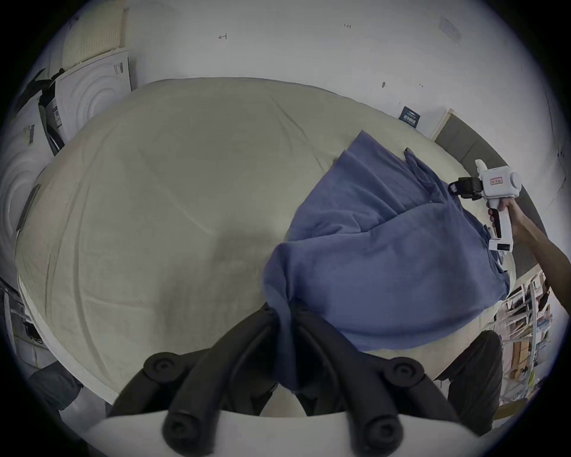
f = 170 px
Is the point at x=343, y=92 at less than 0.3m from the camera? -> No
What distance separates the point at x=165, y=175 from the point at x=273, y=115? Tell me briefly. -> 0.252m or so.
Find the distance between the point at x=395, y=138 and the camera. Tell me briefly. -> Approximately 0.436m.
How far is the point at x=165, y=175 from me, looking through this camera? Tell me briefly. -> Estimated at 0.168m.
